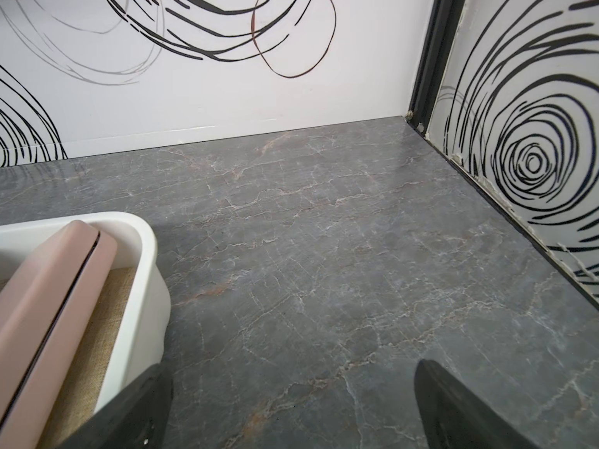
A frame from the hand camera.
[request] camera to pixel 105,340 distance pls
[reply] Around 15.4 centimetres.
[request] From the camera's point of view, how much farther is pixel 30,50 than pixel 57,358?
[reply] By about 22.2 centimetres.
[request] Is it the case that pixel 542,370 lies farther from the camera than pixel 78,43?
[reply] No.
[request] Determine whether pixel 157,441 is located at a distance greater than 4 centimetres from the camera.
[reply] Yes.
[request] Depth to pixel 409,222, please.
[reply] It's about 26.7 centimetres away.
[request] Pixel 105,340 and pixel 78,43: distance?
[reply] 41.2 centimetres or so.
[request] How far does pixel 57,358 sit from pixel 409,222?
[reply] approx 28.1 centimetres
